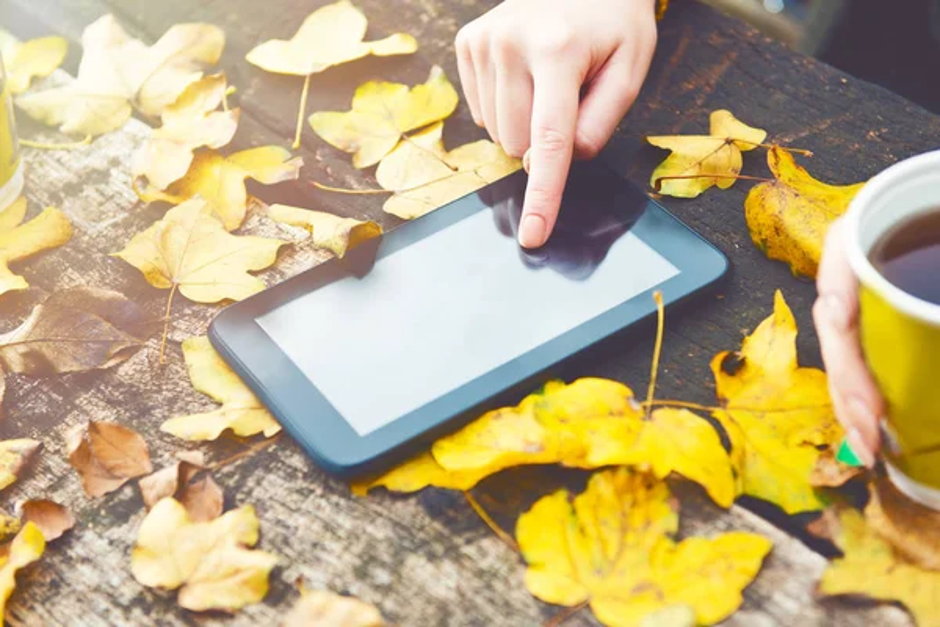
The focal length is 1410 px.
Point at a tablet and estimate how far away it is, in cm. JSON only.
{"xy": [455, 312], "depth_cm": 50.4}
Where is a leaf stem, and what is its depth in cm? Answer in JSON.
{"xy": [657, 345], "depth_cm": 49.4}
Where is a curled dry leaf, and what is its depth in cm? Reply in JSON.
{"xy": [574, 442], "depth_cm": 45.4}
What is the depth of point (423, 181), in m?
0.558
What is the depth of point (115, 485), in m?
0.472
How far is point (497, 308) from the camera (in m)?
0.503
